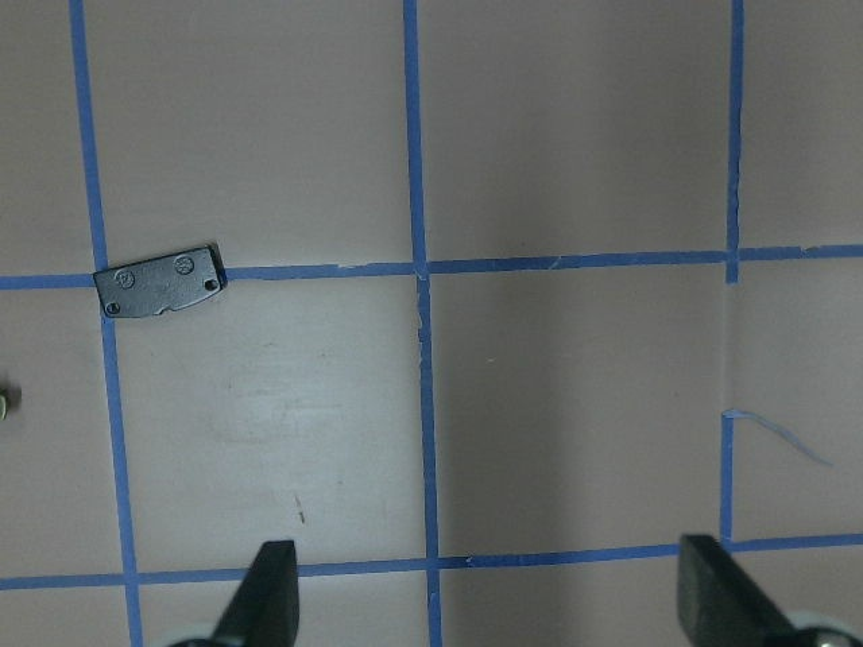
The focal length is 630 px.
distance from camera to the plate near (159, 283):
46.4 cm
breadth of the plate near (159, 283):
4.0 cm
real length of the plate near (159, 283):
9.3 cm
